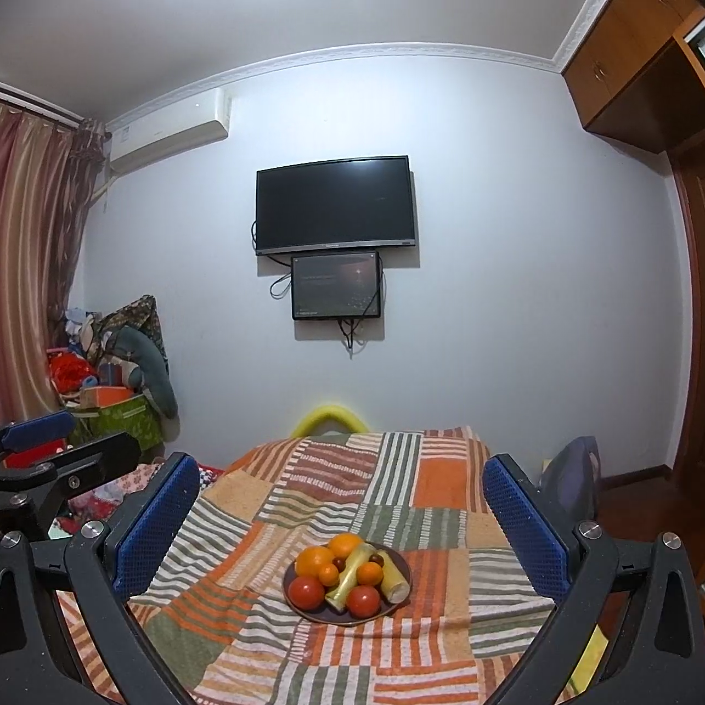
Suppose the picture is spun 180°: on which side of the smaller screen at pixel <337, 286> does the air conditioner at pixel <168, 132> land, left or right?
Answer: right
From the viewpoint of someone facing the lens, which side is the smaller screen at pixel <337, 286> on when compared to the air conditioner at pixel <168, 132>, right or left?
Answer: left
